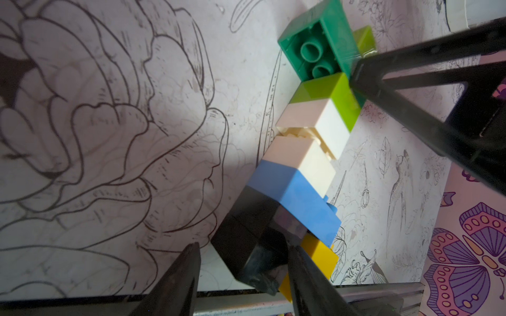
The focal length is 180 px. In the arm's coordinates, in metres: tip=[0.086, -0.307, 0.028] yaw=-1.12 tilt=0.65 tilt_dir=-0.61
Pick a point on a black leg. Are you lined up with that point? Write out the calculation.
Black leg: at (246, 226)
Going straight down, the gripper lands at: (245, 255)
Offset right in the picture ≈ 0.002 m
Offset up in the picture ≈ 0.013 m
Picture right, in the arm's axes = (cos(yaw), sin(yaw)) = (cos(-1.12), sin(-1.12)) = (0.436, -0.900)
Picture up, in the arm's axes = (-sin(yaw), cos(yaw)) = (0.900, 0.436)
Move = offset right × picture right + offset up × picture up = 0.002 × (0.436, -0.900) + 0.013 × (0.900, 0.436) = (0.013, 0.004) m
Goal = tip + move = (0.086, -0.307) + (0.013, 0.004) = (0.099, -0.303) m
Length of the move = √(0.013² + 0.004²) = 0.014 m
Lined up (within 0.02 m)? 0.014 < 0.02, so yes
